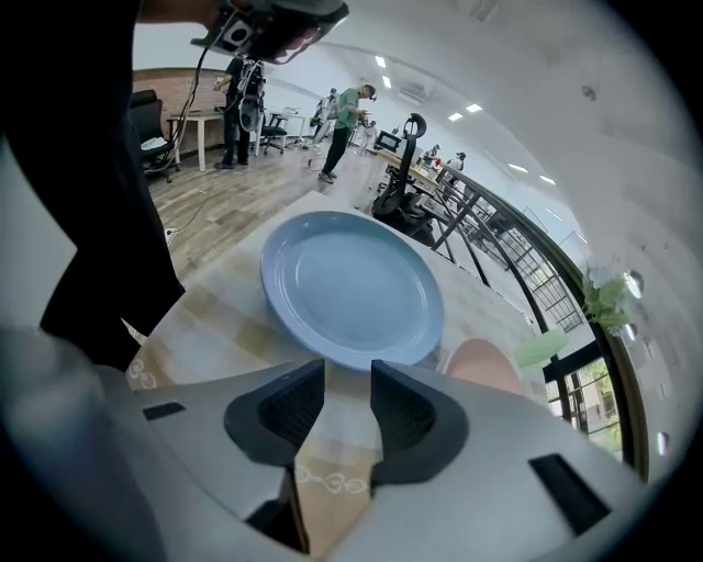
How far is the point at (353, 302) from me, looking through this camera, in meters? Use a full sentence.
The point at (353, 302) sits 0.209 m from the camera.
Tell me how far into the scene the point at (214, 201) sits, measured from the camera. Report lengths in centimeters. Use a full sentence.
Looking through the camera, the point at (214, 201) is about 129.7 cm away.
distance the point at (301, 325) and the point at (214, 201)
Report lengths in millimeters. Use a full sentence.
From the point at (301, 325) to the point at (214, 201) it is 1931 mm.
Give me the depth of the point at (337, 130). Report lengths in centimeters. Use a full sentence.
The z-distance from the camera to the point at (337, 130) is 198.6 cm.
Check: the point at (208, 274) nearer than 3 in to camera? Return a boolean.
false
